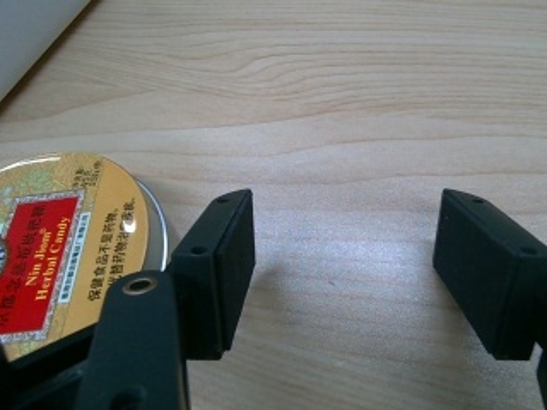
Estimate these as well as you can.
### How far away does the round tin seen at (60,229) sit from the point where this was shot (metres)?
0.100 metres

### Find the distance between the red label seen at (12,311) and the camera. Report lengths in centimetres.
8.9 centimetres

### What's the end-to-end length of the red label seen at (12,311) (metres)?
0.036 metres

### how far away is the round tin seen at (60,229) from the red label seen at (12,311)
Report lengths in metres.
0.022 metres

